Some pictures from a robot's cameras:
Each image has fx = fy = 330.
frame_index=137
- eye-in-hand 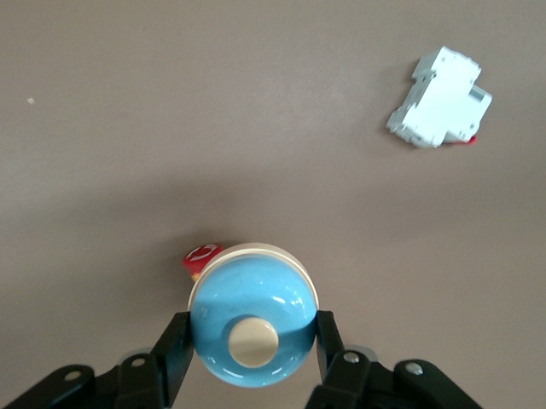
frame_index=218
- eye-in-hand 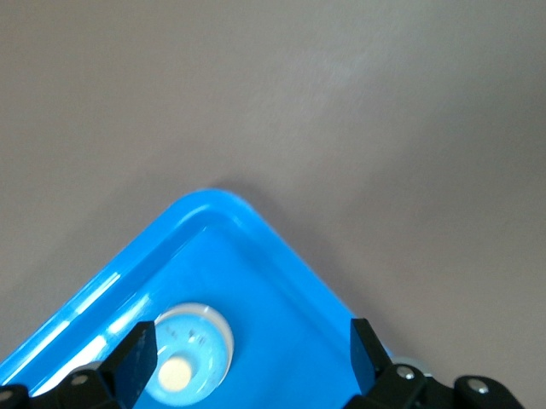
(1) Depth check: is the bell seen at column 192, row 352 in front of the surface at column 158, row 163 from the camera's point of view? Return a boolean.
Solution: true
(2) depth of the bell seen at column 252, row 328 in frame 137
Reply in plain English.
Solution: 12.8 cm from the camera.
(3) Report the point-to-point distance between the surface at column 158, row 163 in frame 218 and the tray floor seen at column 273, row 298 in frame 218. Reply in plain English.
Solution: Somewhere around 13.6 cm.
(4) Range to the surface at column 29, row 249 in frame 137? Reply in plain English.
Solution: 31.1 cm or so.
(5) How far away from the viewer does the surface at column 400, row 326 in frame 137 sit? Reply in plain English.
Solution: Roughly 36.5 cm.
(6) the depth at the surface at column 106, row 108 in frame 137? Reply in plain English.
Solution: Close to 29.7 cm.
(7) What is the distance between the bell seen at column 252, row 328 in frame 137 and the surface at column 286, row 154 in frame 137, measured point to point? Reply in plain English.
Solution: My estimate is 21.7 cm.
